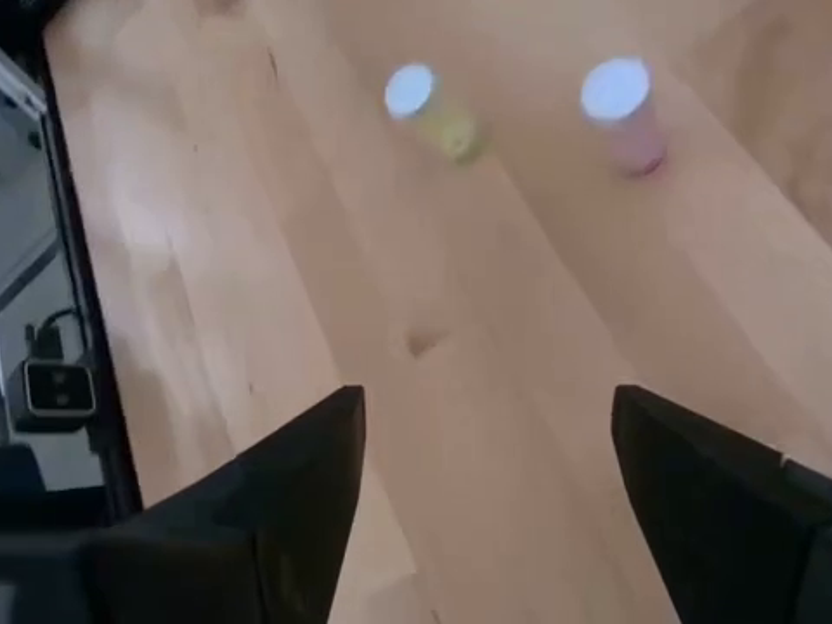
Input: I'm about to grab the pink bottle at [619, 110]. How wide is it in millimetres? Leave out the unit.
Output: 24
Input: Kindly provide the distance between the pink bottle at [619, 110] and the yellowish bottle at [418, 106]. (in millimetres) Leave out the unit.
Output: 92
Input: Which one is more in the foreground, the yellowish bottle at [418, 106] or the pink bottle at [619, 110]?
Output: pink bottle
